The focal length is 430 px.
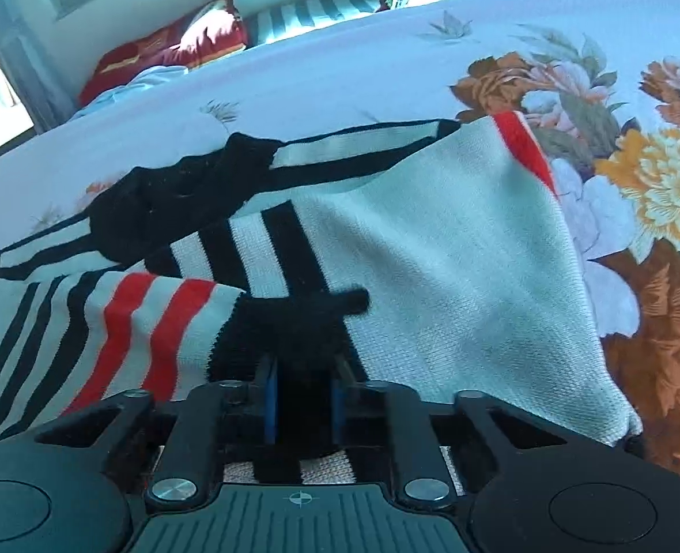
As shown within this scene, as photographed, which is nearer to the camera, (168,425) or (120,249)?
(168,425)

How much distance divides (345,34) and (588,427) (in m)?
0.42

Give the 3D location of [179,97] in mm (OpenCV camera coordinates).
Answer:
(-170, -193, 411)

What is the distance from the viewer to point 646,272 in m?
0.17

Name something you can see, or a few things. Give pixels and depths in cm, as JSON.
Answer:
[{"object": "sweater", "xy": [445, 256], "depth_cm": 19.0}, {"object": "bed", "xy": [359, 63], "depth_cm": 35.4}]

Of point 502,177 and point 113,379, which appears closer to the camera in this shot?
point 113,379

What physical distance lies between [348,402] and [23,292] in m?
0.28

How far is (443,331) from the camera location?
0.558ft

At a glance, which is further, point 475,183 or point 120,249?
point 120,249

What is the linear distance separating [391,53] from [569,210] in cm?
23.3

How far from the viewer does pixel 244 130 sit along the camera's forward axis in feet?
1.08

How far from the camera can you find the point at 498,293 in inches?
6.78

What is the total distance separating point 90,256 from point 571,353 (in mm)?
300

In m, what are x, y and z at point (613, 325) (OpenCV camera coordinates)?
(0.123, 0.023, 0.164)

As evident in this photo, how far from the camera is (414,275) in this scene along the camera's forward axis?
0.18m

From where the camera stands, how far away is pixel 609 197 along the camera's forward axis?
0.20 metres

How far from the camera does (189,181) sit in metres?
0.29

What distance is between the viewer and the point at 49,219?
1.098 ft
